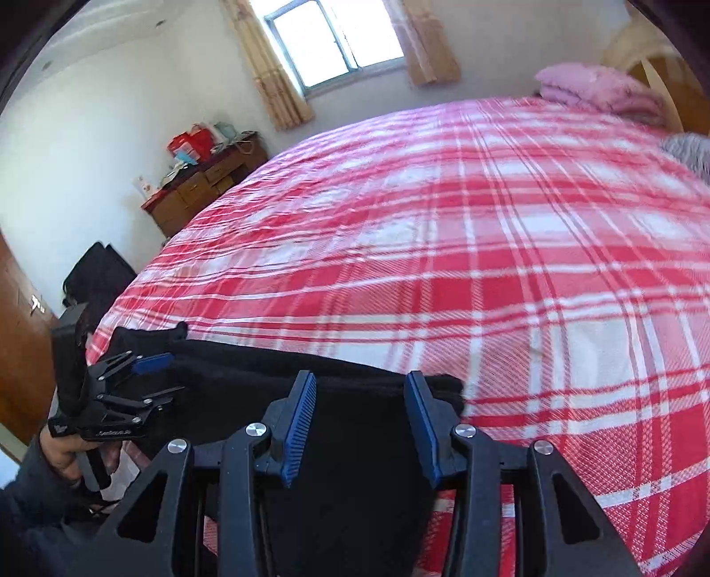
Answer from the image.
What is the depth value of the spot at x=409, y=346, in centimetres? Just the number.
18.5
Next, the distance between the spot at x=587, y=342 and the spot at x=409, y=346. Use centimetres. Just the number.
12.0
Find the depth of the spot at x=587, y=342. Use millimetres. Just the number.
116
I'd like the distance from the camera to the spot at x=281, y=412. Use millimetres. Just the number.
87
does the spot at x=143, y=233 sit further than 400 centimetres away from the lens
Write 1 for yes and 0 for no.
0
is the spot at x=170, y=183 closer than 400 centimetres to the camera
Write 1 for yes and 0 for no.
1
